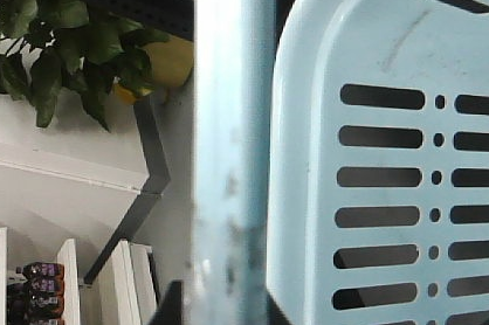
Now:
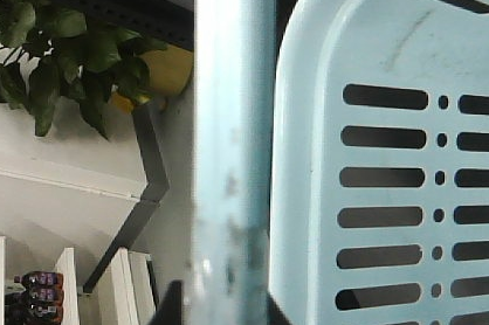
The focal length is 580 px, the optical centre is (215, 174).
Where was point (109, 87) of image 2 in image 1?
[111, 78]
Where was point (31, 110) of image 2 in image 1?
[32, 101]
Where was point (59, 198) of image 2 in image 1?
[60, 189]
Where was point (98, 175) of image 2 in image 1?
[100, 167]
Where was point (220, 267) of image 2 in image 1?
moved
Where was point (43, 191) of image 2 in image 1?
[45, 182]
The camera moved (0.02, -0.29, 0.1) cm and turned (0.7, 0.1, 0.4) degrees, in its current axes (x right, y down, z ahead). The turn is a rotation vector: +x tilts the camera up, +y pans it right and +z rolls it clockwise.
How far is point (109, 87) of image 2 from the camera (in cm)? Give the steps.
Same point in image 1: (111, 78)
Lens distortion: small
With the camera's turn undone = (111, 78) rotated by (-0.7, -0.1, -0.4) degrees = (110, 86)
Disparity in x = 110 − 109 = 1 px, too small to triangulate
Estimated depth ≈ 251.6 cm
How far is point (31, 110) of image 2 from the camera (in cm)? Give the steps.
Same point in image 1: (32, 101)
Lens distortion: small
With the camera's turn undone = (32, 101) rotated by (-0.7, -0.1, -0.4) degrees = (31, 109)
Disparity in y = 109 − 110 = -1 px, too small to triangulate
Estimated depth ≈ 244.7 cm
